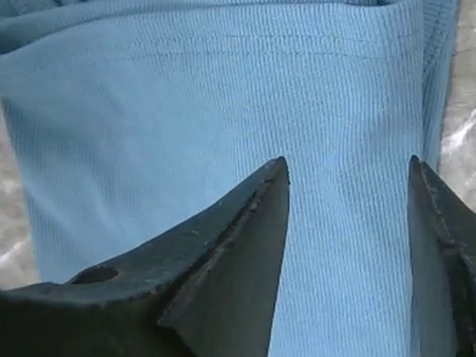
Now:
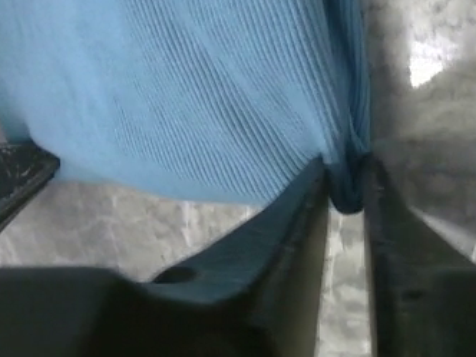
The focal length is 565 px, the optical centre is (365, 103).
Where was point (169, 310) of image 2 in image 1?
on the gripper
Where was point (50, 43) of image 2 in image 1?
hidden
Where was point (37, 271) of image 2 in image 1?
on the gripper
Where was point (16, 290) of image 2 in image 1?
on the gripper
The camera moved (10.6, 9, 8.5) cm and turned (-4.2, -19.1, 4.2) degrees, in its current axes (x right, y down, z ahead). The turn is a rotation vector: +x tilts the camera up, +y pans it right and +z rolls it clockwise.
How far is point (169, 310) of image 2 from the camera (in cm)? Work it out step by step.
In image 1: it moves with the camera, so can't triangulate
Estimated depth ~ 4.2 cm
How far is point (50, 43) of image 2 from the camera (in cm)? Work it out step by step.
In image 1: hidden, so can't triangulate
Estimated depth ~ 17.8 cm
